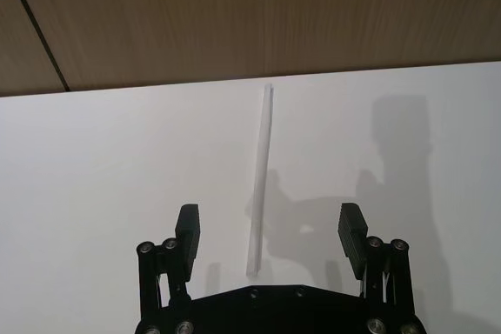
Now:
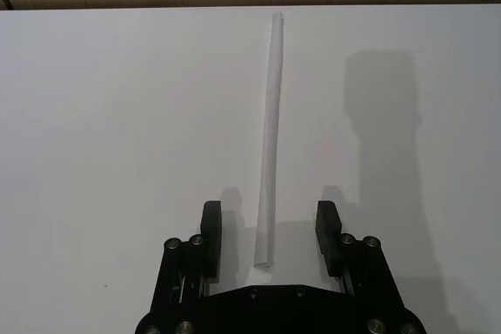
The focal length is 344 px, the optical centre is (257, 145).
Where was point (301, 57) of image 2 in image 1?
[286, 117]
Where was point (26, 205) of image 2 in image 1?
[85, 234]
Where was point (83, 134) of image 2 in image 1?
[123, 182]
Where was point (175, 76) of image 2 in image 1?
[189, 137]
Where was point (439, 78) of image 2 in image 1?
[395, 129]
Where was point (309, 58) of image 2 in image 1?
[292, 118]
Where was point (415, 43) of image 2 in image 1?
[378, 101]
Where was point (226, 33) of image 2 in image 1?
[228, 101]
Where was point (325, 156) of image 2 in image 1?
[301, 193]
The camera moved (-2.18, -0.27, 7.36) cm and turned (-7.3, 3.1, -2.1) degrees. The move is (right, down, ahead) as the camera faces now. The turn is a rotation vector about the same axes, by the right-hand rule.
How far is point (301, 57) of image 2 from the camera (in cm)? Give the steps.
In image 1: (286, 117)
Lens distortion: small
With the camera's turn undone = (286, 117) rotated by (7.3, -3.1, 2.1) degrees = (269, 73)
Disparity in x = 269 - 301 = -32 px
Pixels from centre = 269 - 257 = 12 px
Depth = (focal length · move right - pixels from centre · move ahead) / disparity = (344 · (-2.18) - 12 · 7.36) / (-32) = (-749.92 - 88.32) / (-32) = -838.24 / (-32) = 26.2 cm
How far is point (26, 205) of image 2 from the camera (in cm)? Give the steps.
In image 1: (85, 234)
Lens distortion: small
With the camera's turn undone = (85, 234) rotated by (7.3, -3.1, 2.1) degrees = (63, 184)
Disparity in x = 63 - 26 = 37 px
Pixels from centre = 63 - 257 = -194 px
Depth = (focal length · move right - pixels from centre · move ahead) / disparity = (344 · (-2.18) - (-194) · 7.36) / 37 = (-749.92 - (-1427.84)) / 37 = 677.92 / 37 = 18.3 cm
